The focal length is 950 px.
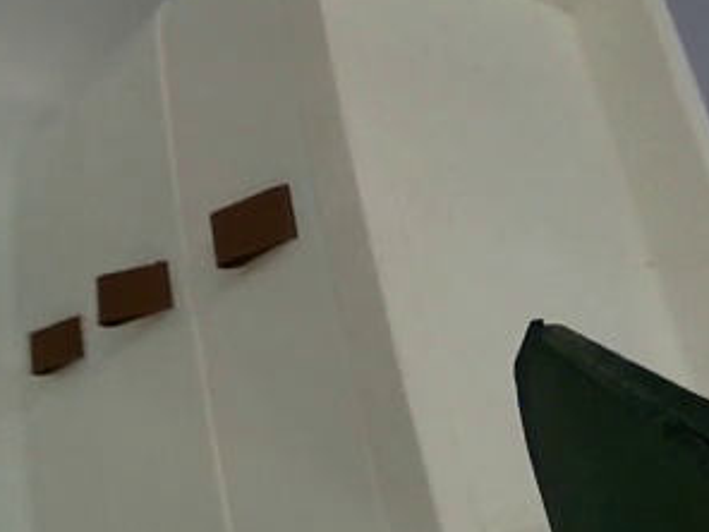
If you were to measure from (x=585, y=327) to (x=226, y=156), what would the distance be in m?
0.149

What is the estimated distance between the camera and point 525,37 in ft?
1.378

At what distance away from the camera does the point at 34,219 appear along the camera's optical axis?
0.466m

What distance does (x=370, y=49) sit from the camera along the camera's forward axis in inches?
13.54

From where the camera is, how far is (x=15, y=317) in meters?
0.468

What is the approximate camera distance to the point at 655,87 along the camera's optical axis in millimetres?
430

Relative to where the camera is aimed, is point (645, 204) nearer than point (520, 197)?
No

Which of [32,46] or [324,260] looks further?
[32,46]

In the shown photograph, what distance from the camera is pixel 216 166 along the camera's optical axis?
1.168 ft

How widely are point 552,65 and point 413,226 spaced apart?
0.143m

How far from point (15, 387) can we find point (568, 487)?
38.0 cm

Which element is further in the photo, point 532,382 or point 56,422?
point 56,422

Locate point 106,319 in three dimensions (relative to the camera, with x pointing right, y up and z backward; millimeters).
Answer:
(-101, -22, -377)

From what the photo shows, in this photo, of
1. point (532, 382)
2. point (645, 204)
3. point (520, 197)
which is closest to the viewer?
point (532, 382)

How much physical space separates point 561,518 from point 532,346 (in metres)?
0.026

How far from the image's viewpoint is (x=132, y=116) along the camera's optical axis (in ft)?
1.326

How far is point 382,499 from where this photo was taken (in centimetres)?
28.7

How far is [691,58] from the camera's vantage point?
1.927 feet

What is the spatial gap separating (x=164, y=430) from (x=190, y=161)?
105 millimetres

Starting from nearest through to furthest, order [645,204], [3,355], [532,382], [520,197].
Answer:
1. [532,382]
2. [520,197]
3. [645,204]
4. [3,355]

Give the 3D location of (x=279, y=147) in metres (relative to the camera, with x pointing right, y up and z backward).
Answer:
(-0.027, 0.042, -0.331)

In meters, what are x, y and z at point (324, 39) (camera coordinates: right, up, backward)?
(-0.010, 0.077, -0.318)

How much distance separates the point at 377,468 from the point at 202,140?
0.149 meters
